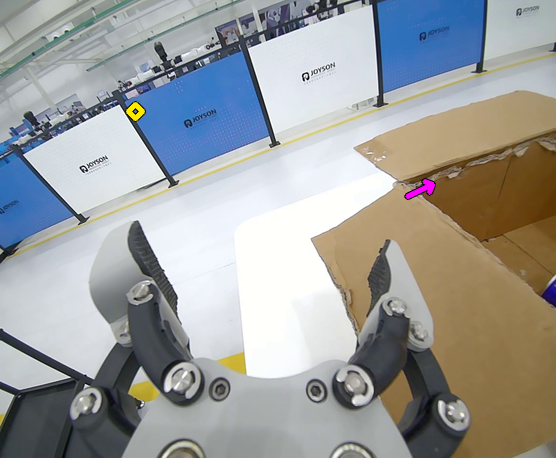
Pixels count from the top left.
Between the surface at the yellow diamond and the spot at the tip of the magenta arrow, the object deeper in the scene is the surface at the yellow diamond.
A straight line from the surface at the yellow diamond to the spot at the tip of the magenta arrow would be 2.99 meters long.
